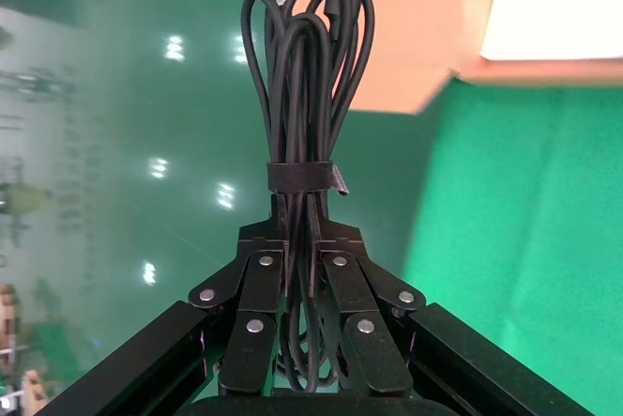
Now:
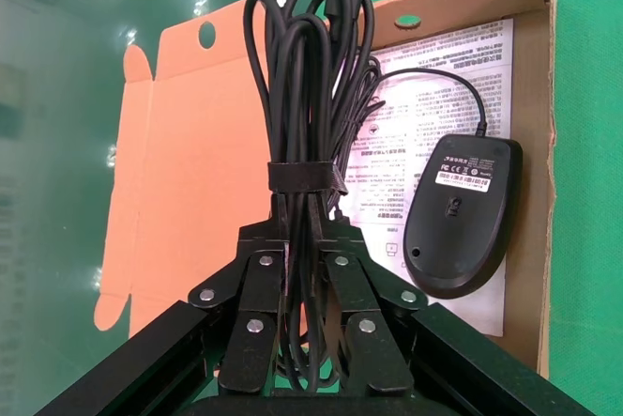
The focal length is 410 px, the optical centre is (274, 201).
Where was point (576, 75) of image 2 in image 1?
out of view
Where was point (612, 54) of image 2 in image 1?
out of view
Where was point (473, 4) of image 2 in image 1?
out of view
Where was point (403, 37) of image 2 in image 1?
out of view
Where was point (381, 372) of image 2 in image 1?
on the gripper
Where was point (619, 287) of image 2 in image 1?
out of view
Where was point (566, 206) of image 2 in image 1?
out of view
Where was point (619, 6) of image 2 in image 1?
out of view
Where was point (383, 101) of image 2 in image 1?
out of view
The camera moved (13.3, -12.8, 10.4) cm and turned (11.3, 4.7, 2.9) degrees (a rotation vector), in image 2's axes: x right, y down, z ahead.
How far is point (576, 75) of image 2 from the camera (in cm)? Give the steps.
Same point in image 1: out of view, so can't triangulate
Estimated depth ≈ 23.2 cm
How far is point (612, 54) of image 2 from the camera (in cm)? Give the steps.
Same point in image 1: out of view, so can't triangulate
Estimated depth ≈ 22.3 cm
